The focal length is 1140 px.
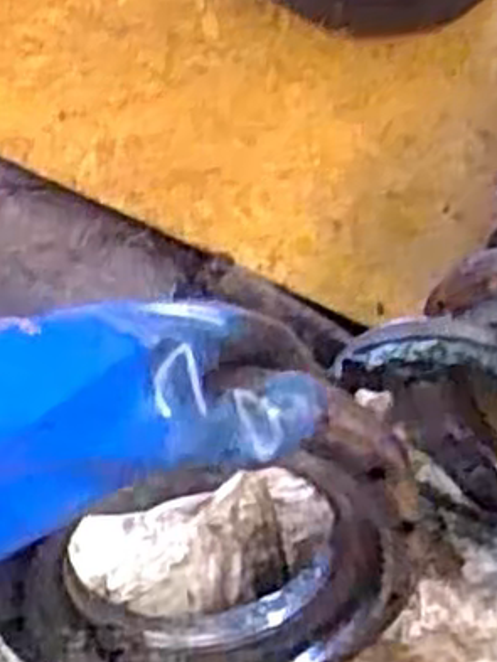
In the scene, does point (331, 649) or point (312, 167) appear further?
point (312, 167)

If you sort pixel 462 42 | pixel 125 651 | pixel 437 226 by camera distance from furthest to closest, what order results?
pixel 462 42
pixel 437 226
pixel 125 651

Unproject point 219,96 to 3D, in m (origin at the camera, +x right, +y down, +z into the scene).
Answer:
(-0.019, -0.158, 0.760)

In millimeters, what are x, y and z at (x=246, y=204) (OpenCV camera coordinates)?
(-1, -80, 724)

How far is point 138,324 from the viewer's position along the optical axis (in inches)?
17.41

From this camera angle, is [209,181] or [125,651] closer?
[125,651]

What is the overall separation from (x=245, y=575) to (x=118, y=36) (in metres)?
0.382

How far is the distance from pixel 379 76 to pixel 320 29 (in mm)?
58

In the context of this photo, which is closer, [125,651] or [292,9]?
[125,651]

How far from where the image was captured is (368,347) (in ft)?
1.849

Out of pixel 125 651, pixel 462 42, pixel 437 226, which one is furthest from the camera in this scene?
pixel 462 42

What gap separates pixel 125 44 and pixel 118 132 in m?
0.076

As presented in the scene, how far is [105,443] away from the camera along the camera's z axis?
41.5cm

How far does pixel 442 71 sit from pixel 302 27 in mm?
102

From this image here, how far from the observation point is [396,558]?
0.555 metres

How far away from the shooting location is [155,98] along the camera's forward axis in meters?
0.762

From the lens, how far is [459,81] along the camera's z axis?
0.771m

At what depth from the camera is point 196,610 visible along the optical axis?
2.022 feet

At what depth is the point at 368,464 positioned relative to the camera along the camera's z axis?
51.1cm

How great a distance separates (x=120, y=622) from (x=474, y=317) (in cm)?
22.2

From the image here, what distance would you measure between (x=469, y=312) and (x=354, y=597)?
149mm

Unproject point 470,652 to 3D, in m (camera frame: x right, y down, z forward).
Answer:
(0.109, 0.157, 0.603)

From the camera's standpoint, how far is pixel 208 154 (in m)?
0.740
